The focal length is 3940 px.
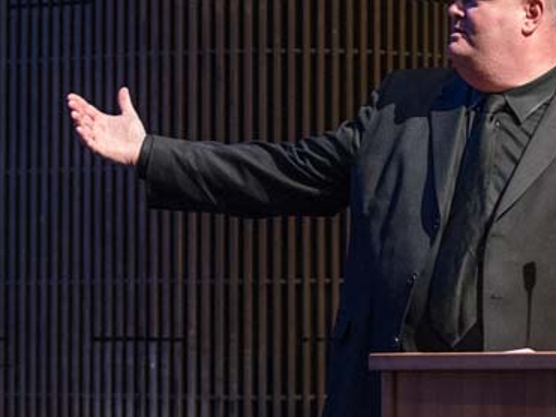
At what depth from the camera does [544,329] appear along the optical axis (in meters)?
6.78

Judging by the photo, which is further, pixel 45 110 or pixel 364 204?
pixel 45 110

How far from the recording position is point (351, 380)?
713 centimetres

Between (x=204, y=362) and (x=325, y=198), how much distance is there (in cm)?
486

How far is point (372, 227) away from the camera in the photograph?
7037mm

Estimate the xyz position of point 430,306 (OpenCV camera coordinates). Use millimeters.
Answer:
(263, 169, 6783)

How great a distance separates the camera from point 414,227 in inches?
271

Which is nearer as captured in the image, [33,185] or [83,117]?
[83,117]

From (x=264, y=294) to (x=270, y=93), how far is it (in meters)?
0.63

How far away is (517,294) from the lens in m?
6.70

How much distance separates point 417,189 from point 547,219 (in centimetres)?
29

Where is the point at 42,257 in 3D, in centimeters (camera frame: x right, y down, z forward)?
(-75, 16, 1258)

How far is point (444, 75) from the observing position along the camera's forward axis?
736cm

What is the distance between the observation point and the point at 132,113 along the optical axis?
7.23 m

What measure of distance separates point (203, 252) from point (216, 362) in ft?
1.12

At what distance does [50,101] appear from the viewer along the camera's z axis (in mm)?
12648

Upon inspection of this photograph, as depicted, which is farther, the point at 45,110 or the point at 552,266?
the point at 45,110

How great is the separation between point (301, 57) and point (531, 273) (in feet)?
18.2

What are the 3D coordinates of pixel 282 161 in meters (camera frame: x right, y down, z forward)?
(0.01, -0.09, 7.33)

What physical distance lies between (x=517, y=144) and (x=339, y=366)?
0.58 meters

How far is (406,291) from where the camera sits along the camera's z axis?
6.83 metres
